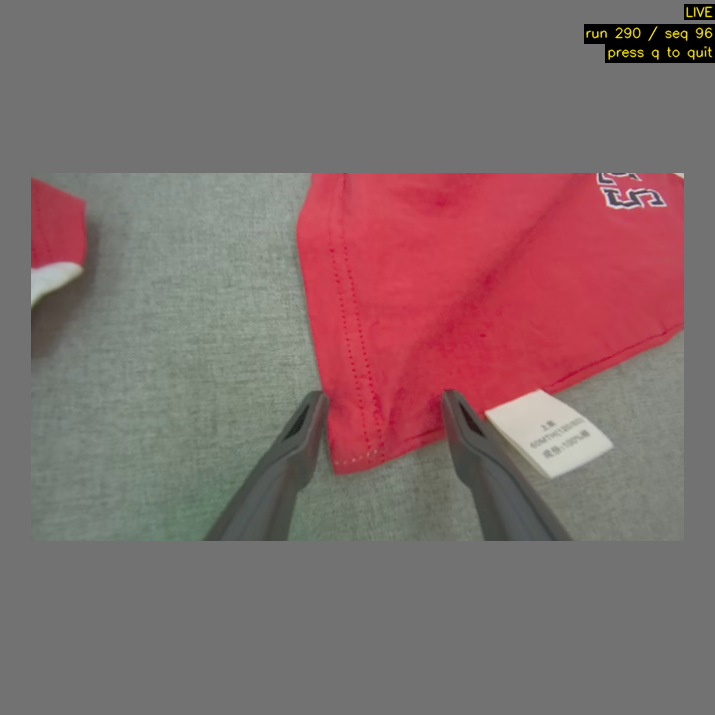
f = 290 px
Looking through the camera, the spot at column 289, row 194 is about 12.9 cm away.
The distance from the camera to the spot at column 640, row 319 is 13.1 cm.
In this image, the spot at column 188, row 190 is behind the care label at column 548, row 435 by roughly 3.3 cm.
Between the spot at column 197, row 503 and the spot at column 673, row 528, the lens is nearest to the spot at column 197, row 503.
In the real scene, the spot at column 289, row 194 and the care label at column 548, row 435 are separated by 13.9 cm, point to point.
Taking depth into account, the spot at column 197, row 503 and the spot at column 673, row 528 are 17.5 cm apart.
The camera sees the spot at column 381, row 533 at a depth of 8.6 cm.
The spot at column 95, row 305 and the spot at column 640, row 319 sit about 22.7 cm from each other.
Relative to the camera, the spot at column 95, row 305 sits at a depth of 9.6 cm.
